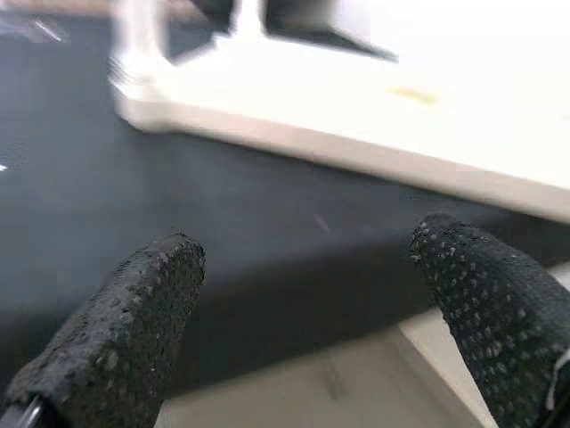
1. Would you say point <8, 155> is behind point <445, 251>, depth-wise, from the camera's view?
yes
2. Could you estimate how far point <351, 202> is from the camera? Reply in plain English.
Looks like 0.323 m.
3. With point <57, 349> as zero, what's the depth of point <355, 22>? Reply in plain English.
Around 0.876 m, I think.
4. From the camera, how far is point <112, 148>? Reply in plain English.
About 0.330 m.
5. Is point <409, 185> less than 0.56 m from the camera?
yes
